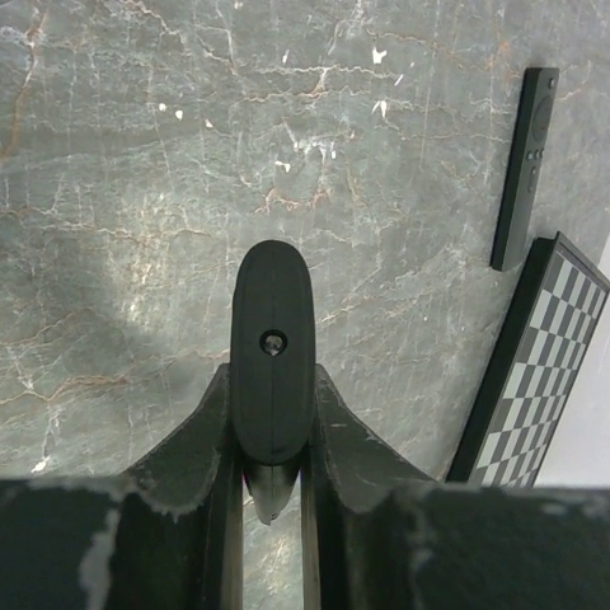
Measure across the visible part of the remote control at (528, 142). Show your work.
Physical size ~ 14.6 cm
Edge pixels: (504, 270), (543, 69)
Apparent size = sqrt((543 - 504)**2 + (270 - 69)**2) = 205 px
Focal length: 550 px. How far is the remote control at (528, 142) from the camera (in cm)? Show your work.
Depth = focal length * physical size / apparent size = 550 * 14.6 / 205 = 39.2 cm
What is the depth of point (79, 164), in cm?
16.9
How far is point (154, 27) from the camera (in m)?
0.173
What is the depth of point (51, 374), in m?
0.184
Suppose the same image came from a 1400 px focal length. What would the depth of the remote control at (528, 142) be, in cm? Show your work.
Depth = focal length * physical size / apparent size = 1400 * 14.6 / 205 = 99.7 cm
